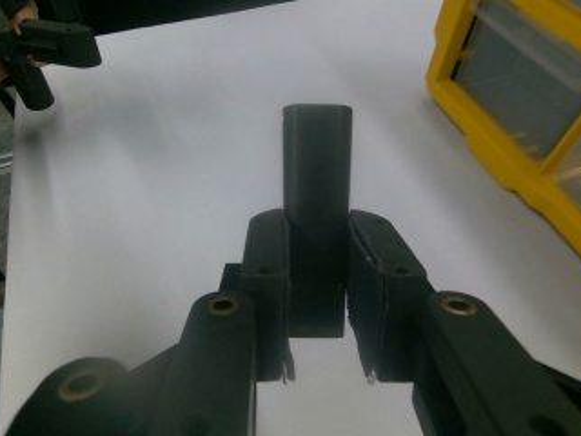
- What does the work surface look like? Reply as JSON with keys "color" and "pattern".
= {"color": "white", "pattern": "plain"}
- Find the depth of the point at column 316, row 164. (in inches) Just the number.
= 3.4
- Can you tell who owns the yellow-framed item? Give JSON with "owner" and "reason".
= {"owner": null, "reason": "can't tell, nothing visible in the photo shows who owns it"}
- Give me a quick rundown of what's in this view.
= Two dark gripper fingers reach in from the bottom and are closed around an upright dark block with rounded edges. At the upper right is part of a yellow-framed item with clear or grey panels. Another dark mechanical part shows at the upper left, with what looks like a hand behind it.
